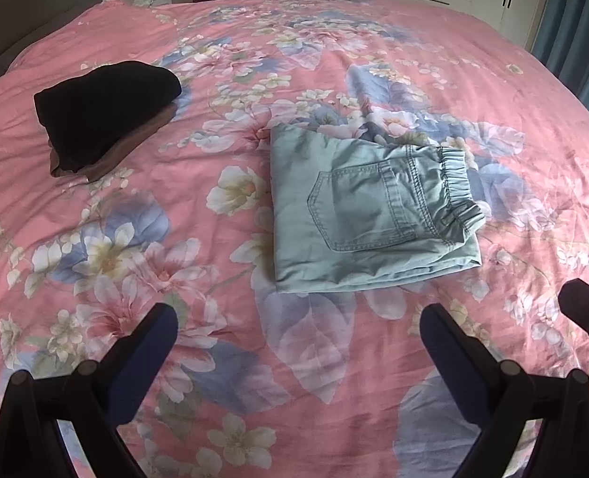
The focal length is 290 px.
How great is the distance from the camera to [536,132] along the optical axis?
0.421 meters

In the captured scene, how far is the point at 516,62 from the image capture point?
23.90 inches

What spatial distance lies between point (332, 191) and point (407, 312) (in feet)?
0.524

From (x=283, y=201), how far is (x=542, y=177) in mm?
458

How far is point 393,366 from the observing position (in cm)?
24.2

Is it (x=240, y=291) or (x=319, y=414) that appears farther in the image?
(x=240, y=291)

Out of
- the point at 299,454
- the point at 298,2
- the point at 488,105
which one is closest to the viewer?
the point at 299,454

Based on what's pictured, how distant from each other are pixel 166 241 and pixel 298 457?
10.61 inches

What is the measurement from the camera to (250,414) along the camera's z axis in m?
0.220

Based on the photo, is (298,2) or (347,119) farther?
(298,2)

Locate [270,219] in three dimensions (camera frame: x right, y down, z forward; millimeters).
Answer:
(-27, -22, 331)

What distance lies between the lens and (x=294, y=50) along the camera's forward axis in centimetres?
55.1

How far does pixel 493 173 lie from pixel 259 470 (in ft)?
1.600

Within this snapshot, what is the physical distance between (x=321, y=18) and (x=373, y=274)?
0.871 metres

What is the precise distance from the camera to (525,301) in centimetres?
25.7

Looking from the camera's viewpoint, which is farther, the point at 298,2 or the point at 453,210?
the point at 298,2

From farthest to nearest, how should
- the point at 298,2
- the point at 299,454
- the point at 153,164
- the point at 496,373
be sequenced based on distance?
the point at 298,2 > the point at 153,164 > the point at 299,454 > the point at 496,373

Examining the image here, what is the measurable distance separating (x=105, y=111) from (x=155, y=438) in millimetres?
464

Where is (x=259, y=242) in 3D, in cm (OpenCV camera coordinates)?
(-3.9, 0.3, 31.7)

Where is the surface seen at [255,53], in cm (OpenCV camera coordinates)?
(-9.2, -41.6, 55.1)

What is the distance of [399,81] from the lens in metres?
0.485

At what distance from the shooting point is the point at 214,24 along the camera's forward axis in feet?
2.369

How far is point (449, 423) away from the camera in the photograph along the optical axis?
20.2cm
